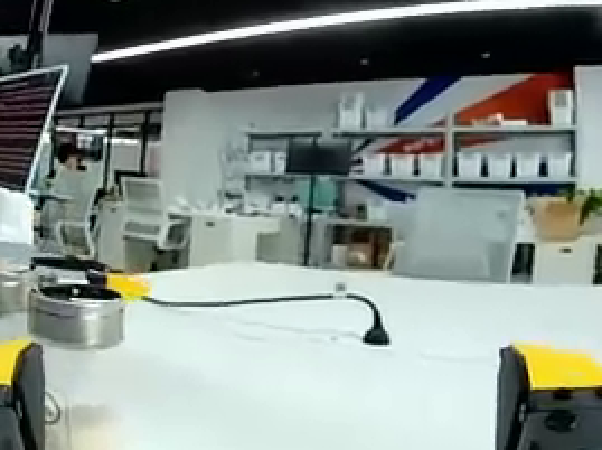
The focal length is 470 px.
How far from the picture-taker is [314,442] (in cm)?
33.5

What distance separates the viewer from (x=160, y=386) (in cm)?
41.3

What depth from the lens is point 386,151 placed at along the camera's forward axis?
5.464 meters

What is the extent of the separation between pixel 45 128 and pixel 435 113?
5.175m

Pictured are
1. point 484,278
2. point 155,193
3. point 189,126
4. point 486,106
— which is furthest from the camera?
point 189,126

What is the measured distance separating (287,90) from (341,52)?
0.908 meters

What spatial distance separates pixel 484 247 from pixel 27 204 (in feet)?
4.647

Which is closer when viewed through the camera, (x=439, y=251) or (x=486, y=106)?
(x=439, y=251)

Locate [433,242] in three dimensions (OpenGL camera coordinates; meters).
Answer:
(0.470, -0.074, -1.645)

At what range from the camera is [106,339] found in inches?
8.81

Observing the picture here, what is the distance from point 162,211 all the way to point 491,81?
3.868 meters

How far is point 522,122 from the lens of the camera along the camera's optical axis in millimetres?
4660

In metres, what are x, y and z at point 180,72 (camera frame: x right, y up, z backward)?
(-1.527, 1.894, -5.572)

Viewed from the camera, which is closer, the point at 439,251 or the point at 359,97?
the point at 439,251

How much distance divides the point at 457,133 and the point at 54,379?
529.0 cm

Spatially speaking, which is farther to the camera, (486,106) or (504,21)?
(486,106)

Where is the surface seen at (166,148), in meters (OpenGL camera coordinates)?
(-1.665, 0.919, -5.623)

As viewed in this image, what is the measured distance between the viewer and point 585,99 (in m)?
4.401

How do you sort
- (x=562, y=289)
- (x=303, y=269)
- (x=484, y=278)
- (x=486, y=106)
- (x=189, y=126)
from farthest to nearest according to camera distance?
(x=189, y=126)
(x=486, y=106)
(x=484, y=278)
(x=303, y=269)
(x=562, y=289)

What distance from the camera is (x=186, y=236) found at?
3.930 metres

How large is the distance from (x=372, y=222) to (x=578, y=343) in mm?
4863

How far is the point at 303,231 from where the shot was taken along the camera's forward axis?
484.6 cm

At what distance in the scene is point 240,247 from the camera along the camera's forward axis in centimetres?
379.8
